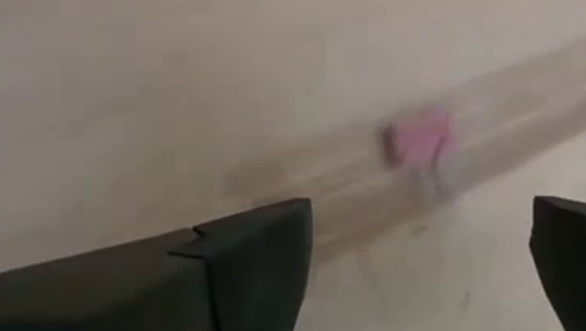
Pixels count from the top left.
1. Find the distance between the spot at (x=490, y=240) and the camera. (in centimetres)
It's about 13 centimetres away.
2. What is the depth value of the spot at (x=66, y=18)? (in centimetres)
Its depth is about 11 centimetres.
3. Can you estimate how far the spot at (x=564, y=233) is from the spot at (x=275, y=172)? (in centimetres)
I'd say 6 centimetres.
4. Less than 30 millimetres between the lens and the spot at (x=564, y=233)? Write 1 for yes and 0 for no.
0
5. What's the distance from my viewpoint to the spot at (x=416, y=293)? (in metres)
I'd say 0.12 metres.
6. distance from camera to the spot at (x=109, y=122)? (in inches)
Looks like 4 inches.
